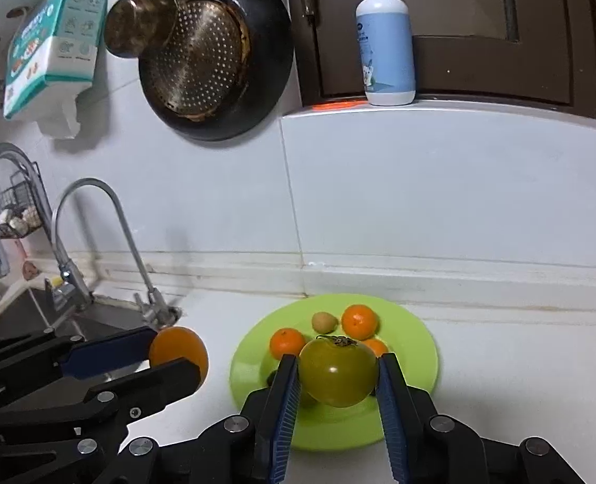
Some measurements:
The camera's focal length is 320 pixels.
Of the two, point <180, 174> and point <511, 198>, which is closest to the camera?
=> point <511, 198>
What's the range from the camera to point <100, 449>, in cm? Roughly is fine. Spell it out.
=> seven centimetres
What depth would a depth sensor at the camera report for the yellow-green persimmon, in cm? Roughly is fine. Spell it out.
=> ten centimetres
